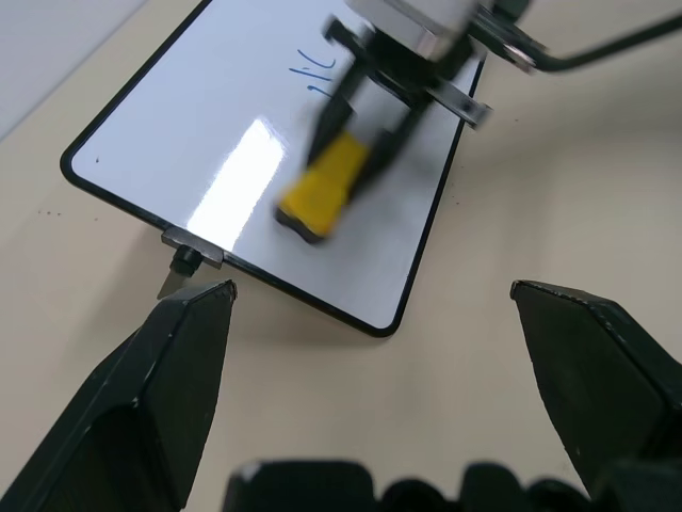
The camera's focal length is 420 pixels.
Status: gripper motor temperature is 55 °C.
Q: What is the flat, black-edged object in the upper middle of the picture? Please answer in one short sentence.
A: It is a small whiteboard with a black border.
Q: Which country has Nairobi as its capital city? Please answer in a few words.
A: Kenya
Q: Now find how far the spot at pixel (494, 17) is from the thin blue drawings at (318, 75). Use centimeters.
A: That's roughly 10.5 centimeters.
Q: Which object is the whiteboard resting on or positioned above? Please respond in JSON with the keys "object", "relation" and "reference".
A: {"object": "whiteboard", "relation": "above", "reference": "cream-coloured surface"}
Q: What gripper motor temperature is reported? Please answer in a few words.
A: 55 °C
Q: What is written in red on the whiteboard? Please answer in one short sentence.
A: The marks on the whiteboard are blue, not red.
